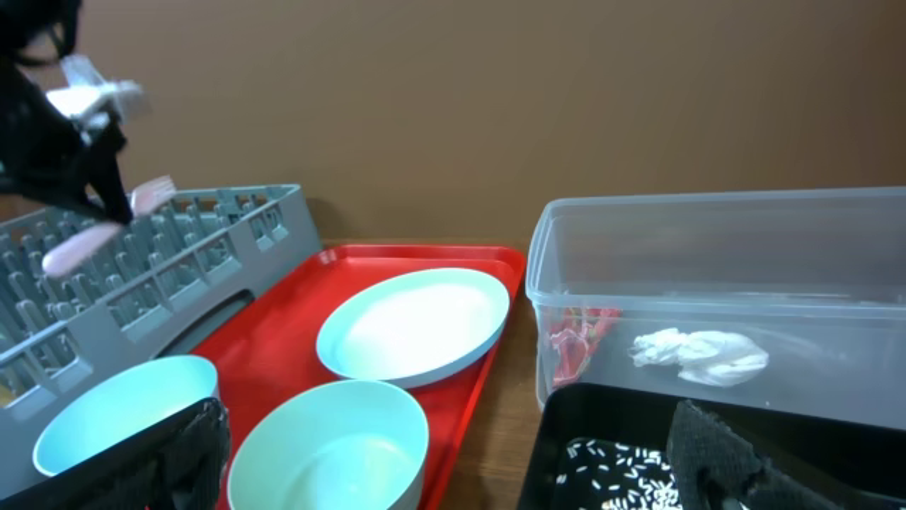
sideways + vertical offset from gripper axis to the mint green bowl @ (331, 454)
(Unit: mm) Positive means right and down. (-82, 188)
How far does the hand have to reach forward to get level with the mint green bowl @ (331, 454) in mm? 159
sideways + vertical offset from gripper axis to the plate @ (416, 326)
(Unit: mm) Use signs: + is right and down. (-34, 186)
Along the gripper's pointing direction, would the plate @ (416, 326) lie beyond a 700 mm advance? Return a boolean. false
